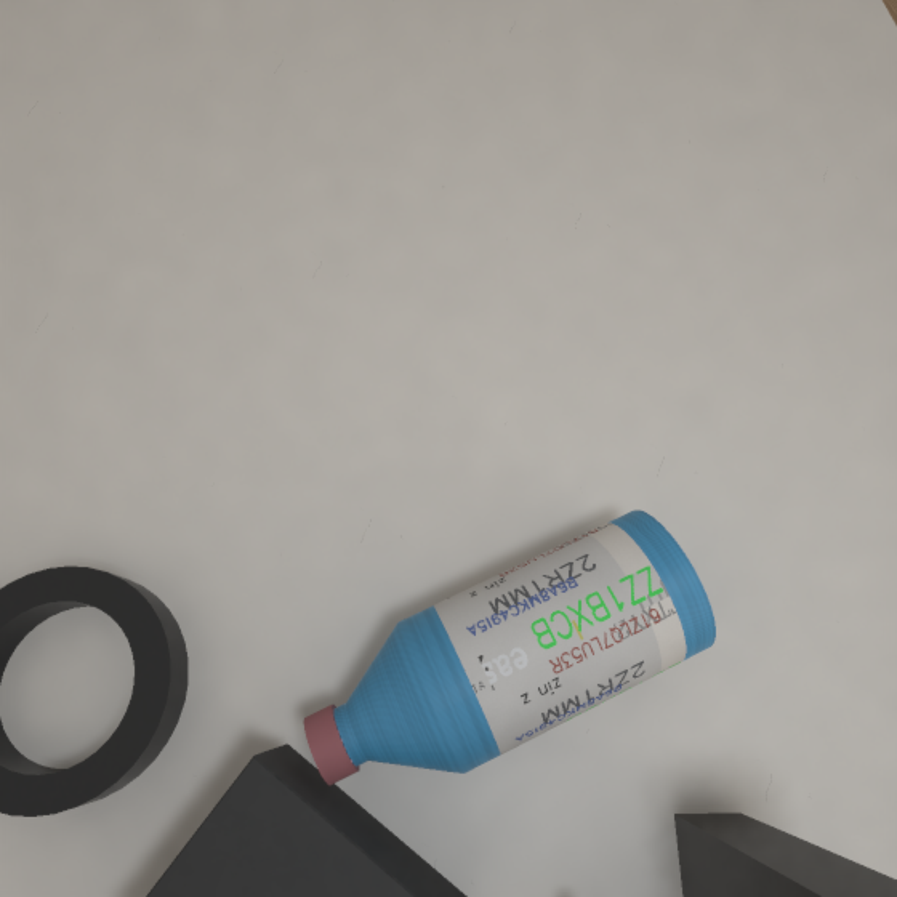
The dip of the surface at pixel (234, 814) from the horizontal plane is 0 deg.
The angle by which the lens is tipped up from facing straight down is 19 deg.
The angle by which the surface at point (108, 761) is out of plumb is 90 deg.
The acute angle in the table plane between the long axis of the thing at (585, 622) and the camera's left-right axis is 25 deg.
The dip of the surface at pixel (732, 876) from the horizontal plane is 90 deg.
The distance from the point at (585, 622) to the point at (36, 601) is 25.8 centimeters.
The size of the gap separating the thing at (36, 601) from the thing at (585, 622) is 6.7 centimeters.
